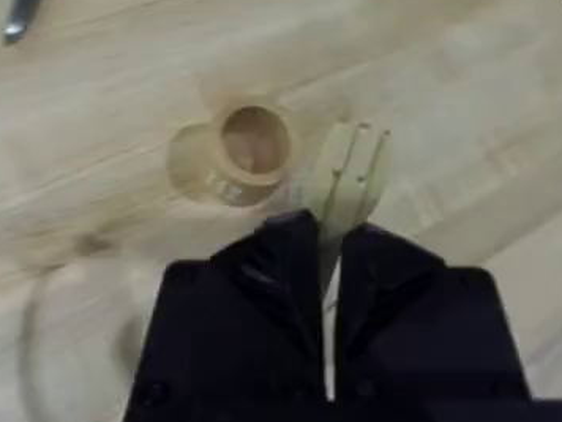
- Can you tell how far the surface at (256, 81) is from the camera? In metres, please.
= 0.424
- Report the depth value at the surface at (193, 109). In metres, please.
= 0.406
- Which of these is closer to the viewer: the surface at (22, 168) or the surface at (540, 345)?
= surface at (22, 168)
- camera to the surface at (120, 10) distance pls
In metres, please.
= 0.408
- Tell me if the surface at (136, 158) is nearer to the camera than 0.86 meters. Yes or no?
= yes
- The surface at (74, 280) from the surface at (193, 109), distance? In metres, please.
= 0.137
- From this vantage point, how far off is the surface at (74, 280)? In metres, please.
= 0.363
